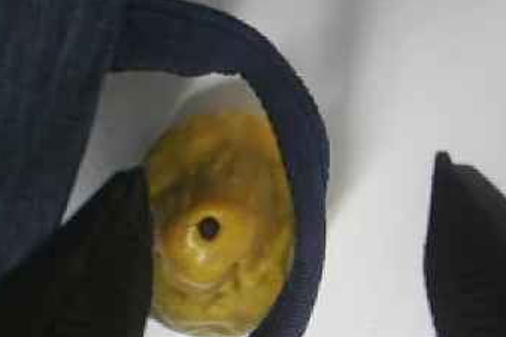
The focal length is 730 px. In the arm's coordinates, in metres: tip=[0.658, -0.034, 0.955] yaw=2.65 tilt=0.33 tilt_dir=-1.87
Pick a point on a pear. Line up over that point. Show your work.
Pear: pixel (212, 233)
Where the gripper would land: (309, 88)
Offset right in the picture: about -0.025 m
Offset up in the picture: about -0.030 m
Picture right, in the arm's axes = (cos(yaw), sin(yaw)) = (cos(2.65), sin(2.65)) = (-0.882, 0.472)
Picture up, in the arm's axes = (-sin(yaw), cos(yaw)) = (-0.472, -0.882)
Move = offset right * picture right + offset up * picture up = -0.025 * (-0.882, 0.472) + (-0.030) * (-0.472, -0.882) = (0.036, 0.015) m
Goal = tip + move = (0.658, -0.034) + (0.036, 0.015) = (0.694, -0.019) m
Distance to move = sqrt(0.036^2 + 0.015^2) = 0.039 m
Lined up before the move (within 0.02 m)? 0.039 >= 0.02, so no
